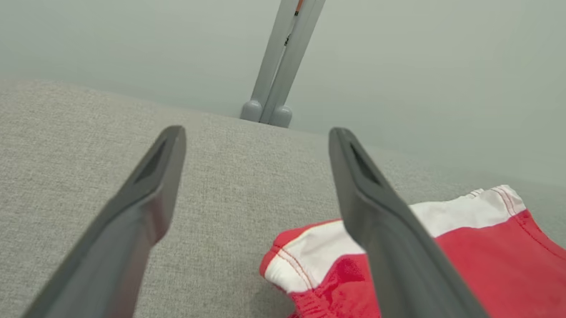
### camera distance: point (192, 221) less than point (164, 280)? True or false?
false

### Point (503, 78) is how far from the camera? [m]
about 0.777 metres

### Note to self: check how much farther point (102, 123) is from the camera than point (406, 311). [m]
about 0.226 metres

